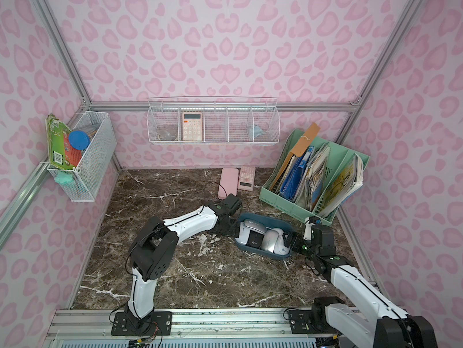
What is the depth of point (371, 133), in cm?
92.5
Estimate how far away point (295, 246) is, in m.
0.788
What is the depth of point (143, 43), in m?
0.805
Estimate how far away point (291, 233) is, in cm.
80.3
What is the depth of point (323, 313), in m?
0.644
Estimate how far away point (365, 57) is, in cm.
83.8
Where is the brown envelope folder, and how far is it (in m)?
(303, 146), 0.845 m
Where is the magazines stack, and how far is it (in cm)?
(315, 169), 89.7 cm
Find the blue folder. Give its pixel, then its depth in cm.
(291, 179), 96.1 cm
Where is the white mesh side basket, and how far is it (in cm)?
(85, 186), 75.3 cm
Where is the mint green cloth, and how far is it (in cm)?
(63, 178), 64.3 cm
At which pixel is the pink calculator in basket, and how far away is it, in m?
(192, 122), 0.956 m
